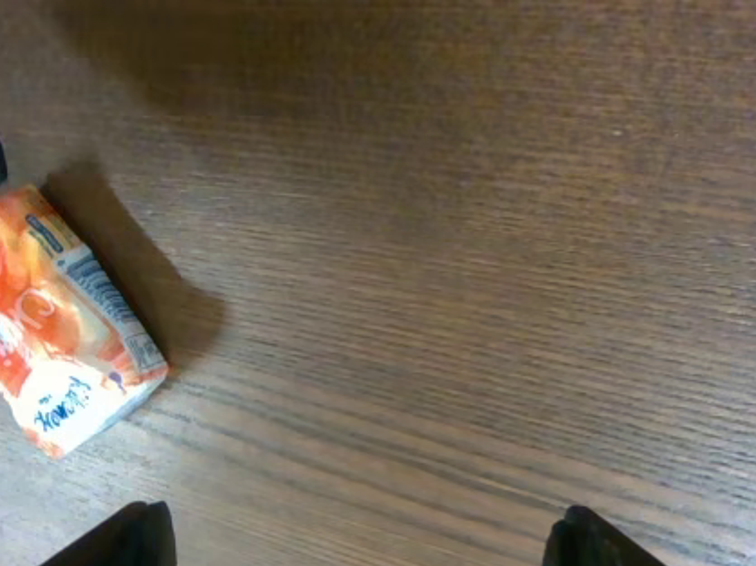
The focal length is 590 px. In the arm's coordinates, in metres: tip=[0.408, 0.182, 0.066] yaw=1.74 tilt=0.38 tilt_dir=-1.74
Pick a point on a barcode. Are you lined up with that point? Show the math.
Barcode: at (84, 270)
Where the gripper would land: (446, 377)
Gap right in the image ≈ -0.112 m
Gap up in the image ≈ 0.023 m
Image right, in the arm's axes = (cos(yaw), sin(yaw)) = (cos(1.74), sin(1.74)) = (-0.168, 0.986)
Image up, in the arm's axes = (-sin(yaw), cos(yaw)) = (-0.986, -0.168)
Move = gap right × image right + gap up × image up = -0.112 × (-0.168, 0.986) + 0.023 × (-0.986, -0.168) = (-0.004, -0.114) m
Goal = tip + move = (0.408, 0.182) + (-0.004, -0.114) = (0.404, 0.068) m
Length of the move = √((-0.004)² + (-0.114)²) = 0.114 m
Lined up (within 0.02 m)? 0.114 ≥ 0.02, so no
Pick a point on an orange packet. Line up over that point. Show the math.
Orange packet: at (18, 292)
Where the gripper would land: (446, 377)
Gap right in the image ≈ -0.126 m
Gap up in the image ≈ 0.018 m
Image right, in the arm's axes = (cos(yaw), sin(yaw)) = (cos(1.74), sin(1.74)) = (-0.168, 0.986)
Image up, in the arm's axes = (-sin(yaw), cos(yaw)) = (-0.986, -0.168)
Move = gap right × image right + gap up × image up = -0.126 × (-0.168, 0.986) + 0.018 × (-0.986, -0.168) = (0.003, -0.127) m
Goal = tip + move = (0.408, 0.182) + (0.003, -0.127) = (0.411, 0.055) m
Length of the move = √(0.003² + (-0.127)²) = 0.127 m
Lined up before moving (within 0.02 m)? 0.127 ≥ 0.02, so no
